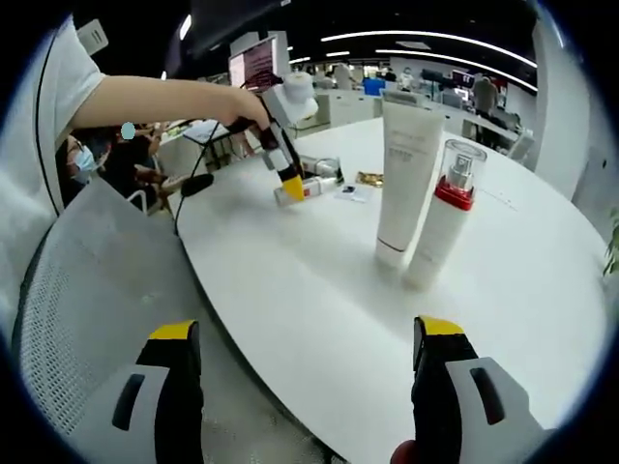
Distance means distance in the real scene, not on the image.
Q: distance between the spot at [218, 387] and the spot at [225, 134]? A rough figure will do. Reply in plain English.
Measured point to point, the spot at [218, 387] and the spot at [225, 134] are 527 mm apart.

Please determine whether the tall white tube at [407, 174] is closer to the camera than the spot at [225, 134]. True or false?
true

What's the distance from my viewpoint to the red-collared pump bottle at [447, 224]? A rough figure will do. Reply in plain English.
The camera sees the red-collared pump bottle at [447, 224] at a depth of 151 mm.

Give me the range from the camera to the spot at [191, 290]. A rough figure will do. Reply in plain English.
Along the camera's viewing axis, the spot at [191, 290] is 259 mm out.

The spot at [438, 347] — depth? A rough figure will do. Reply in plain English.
The distance between the lens and the spot at [438, 347] is 65 mm.

